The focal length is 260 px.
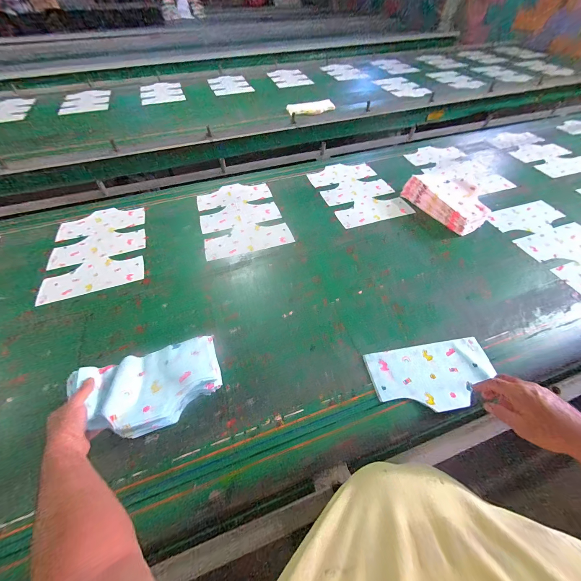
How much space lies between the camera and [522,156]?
1392 mm

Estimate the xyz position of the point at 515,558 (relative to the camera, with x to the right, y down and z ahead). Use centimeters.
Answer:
(19.6, 23.3, 22.4)

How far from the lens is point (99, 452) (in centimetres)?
52.0

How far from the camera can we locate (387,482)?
380 millimetres

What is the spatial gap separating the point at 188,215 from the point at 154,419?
80.5cm

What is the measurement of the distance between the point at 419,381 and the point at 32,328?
3.507 feet

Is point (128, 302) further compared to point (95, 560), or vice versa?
point (128, 302)

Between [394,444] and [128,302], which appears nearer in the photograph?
[394,444]

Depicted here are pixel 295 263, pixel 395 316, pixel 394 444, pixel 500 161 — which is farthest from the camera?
pixel 500 161

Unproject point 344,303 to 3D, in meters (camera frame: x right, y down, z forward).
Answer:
(0.163, 0.040, 0.779)

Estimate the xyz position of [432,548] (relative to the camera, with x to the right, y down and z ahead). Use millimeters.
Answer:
(140, 255, 254)

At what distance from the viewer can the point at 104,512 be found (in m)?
0.36

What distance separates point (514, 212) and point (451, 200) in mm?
311

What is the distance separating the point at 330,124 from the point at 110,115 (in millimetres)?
1762

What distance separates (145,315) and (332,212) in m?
0.78

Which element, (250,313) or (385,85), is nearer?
(250,313)

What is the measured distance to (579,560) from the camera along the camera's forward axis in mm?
216

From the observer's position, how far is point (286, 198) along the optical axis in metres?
1.13

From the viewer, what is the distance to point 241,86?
2.22 meters

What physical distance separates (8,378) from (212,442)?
0.58 m

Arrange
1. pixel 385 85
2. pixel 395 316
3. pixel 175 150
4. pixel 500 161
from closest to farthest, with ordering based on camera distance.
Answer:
1. pixel 395 316
2. pixel 500 161
3. pixel 175 150
4. pixel 385 85

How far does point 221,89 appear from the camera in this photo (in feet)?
7.31

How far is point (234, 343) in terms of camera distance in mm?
702
